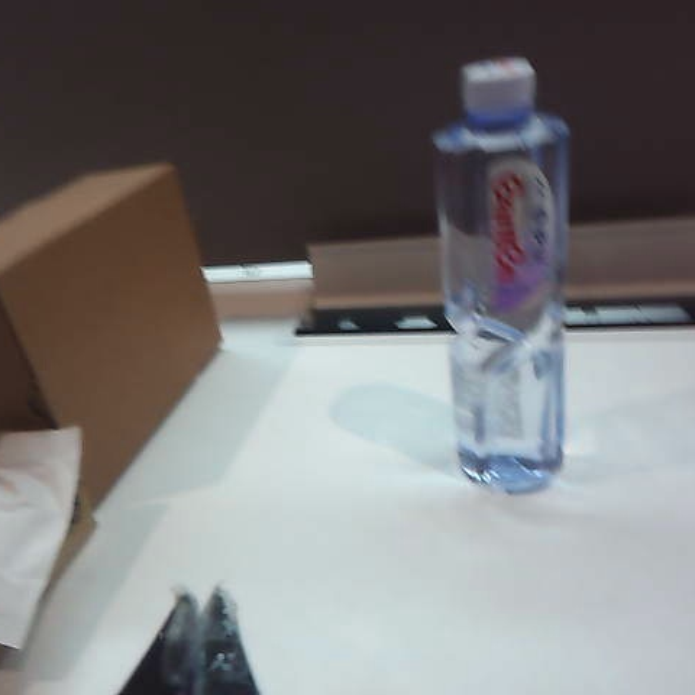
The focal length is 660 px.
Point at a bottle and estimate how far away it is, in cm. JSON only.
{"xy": [501, 158], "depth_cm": 30.7}
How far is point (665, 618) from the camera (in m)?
0.31
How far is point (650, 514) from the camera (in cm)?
36.6
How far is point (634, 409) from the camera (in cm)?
44.7
